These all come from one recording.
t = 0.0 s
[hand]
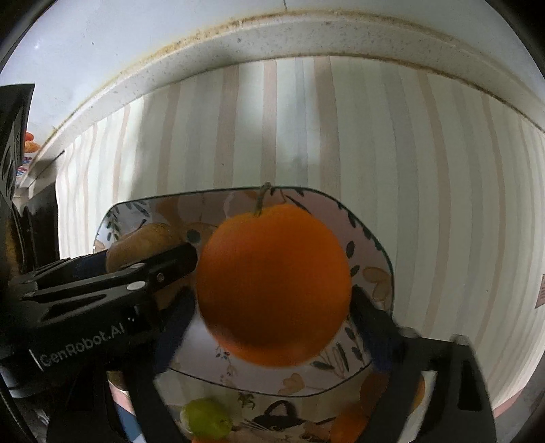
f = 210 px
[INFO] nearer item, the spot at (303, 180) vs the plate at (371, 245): plate at (371, 245)
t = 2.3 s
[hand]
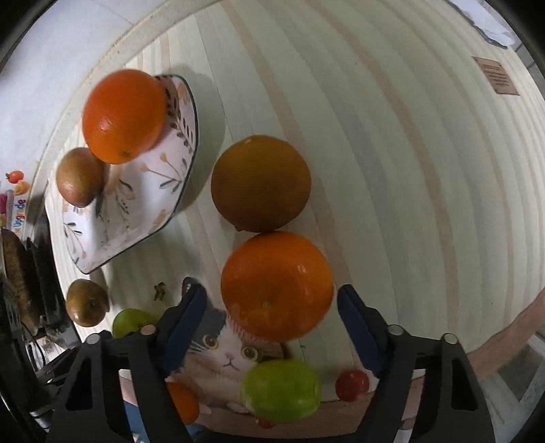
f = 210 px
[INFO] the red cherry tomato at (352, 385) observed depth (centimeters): 12.0
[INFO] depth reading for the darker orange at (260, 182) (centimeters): 9.2
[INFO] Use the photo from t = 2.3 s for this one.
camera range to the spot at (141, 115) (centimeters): 11.0
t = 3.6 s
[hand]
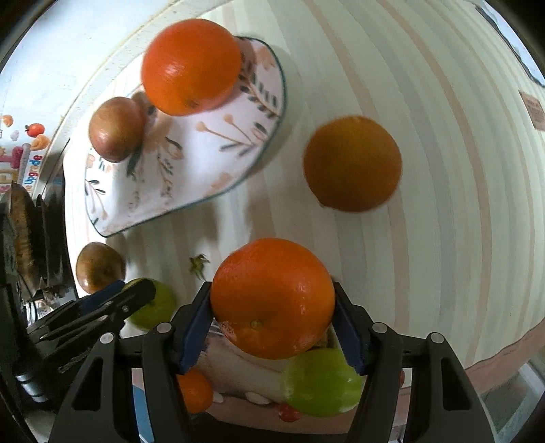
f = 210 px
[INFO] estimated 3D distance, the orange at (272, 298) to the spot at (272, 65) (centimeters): 14.5
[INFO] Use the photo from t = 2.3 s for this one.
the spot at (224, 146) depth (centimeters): 14.8
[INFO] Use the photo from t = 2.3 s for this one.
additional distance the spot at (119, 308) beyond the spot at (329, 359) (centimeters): 6.2
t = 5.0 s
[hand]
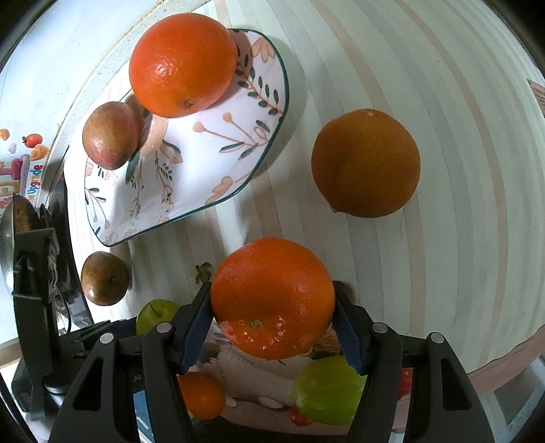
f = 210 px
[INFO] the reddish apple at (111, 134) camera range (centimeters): 12.7
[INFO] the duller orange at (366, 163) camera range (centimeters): 7.3
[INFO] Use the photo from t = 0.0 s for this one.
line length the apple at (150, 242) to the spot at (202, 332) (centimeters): 9.6
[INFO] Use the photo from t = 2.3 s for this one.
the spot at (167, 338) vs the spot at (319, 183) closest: spot at (167, 338)
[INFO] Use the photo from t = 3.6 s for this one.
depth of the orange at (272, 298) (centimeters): 8.1
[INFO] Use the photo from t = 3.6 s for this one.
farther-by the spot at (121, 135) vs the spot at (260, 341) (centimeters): 5.8
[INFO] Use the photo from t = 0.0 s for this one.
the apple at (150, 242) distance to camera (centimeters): 11.2
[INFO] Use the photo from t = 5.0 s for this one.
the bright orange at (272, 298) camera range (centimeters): 8.6
